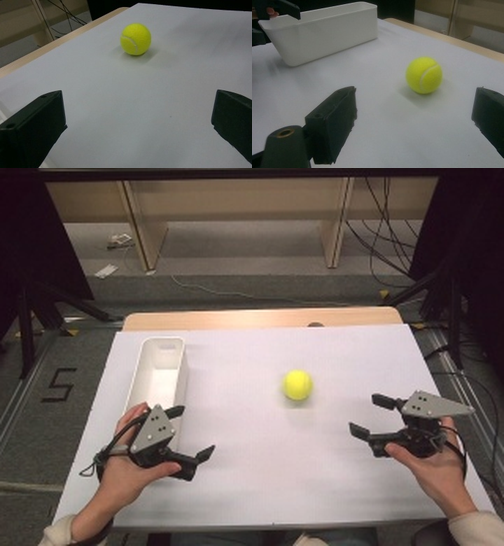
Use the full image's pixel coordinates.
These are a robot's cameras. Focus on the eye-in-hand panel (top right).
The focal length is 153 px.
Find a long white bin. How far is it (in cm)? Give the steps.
Location: (321, 31)
Edge pixels: (273, 43), (377, 25)
Size in the image = √((377 - 273)² + (43 - 25)²) = 106 px
Physical size ≈ 26.2 cm
Depth = focal length · physical size / size in the image = 153 · 26.2 / 106 = 37.8 cm
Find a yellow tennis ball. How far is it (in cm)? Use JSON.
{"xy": [423, 75], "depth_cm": 25.5}
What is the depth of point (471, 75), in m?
0.341
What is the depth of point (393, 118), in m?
0.254
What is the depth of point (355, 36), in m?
0.433
